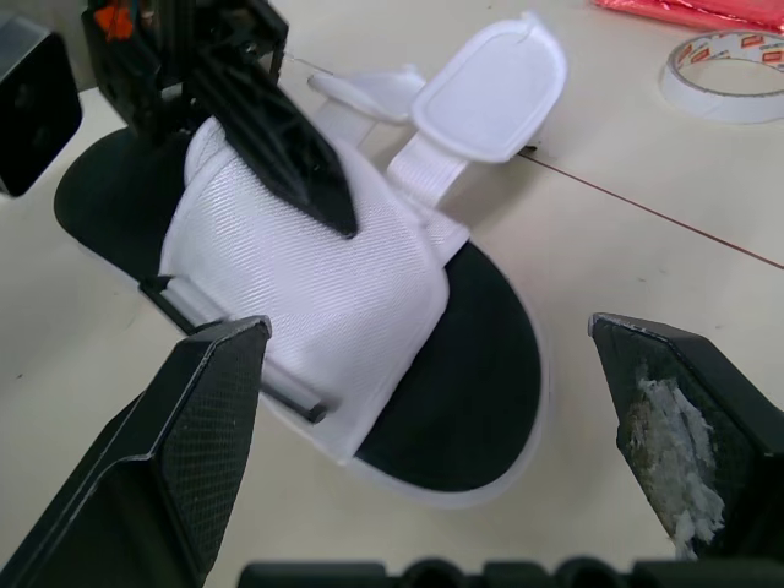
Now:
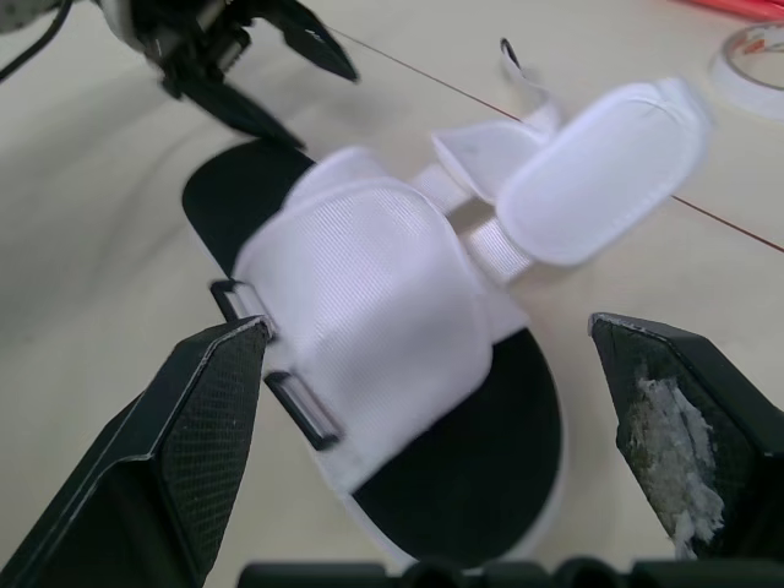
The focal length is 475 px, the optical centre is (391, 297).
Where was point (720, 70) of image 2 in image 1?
[669, 79]
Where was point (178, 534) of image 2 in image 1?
on the gripper
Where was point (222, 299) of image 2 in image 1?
moved
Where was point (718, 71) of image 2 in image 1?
[668, 81]
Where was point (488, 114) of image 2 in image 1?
hidden
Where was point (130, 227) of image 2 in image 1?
hidden
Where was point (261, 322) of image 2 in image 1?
on the gripper
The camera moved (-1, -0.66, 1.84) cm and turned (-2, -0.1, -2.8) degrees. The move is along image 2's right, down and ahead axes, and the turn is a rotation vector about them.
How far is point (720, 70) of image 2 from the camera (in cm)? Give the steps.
In image 1: (669, 79)
Lens distortion: too large to triangulate
Estimated depth ≈ 29.2 cm
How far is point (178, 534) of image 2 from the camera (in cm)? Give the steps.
In image 1: it moves with the camera, so can't triangulate
Estimated depth ≈ 6.2 cm
